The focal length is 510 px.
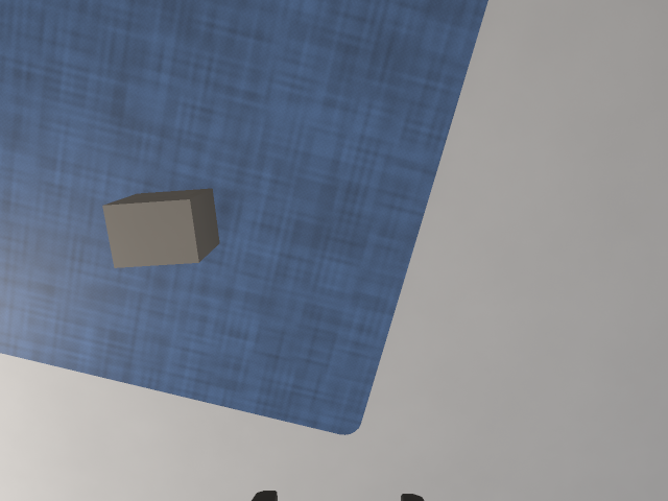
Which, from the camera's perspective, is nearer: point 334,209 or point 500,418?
point 334,209

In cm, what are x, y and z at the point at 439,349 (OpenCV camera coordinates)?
(7.2, 6.7, 34.3)

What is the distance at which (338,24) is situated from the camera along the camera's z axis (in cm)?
29.3

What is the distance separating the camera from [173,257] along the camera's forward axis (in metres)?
0.283

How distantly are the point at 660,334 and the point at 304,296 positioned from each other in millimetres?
237

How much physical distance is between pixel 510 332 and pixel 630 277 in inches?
3.28

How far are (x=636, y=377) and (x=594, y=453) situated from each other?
0.063 metres

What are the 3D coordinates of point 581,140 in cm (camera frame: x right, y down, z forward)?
(15.0, -6.7, 30.6)

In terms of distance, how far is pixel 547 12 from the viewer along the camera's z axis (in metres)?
0.289

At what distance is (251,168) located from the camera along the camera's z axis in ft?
1.036

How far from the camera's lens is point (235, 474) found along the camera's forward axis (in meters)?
0.373

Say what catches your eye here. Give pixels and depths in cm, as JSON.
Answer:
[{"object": "block", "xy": [162, 228], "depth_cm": 27.9}]

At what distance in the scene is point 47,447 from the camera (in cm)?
37.3

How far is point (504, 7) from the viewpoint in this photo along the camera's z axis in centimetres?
28.9

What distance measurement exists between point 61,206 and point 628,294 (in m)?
0.372

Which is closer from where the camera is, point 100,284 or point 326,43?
point 326,43

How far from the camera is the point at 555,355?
1.121 feet

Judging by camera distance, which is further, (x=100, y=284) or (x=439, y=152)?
(x=100, y=284)
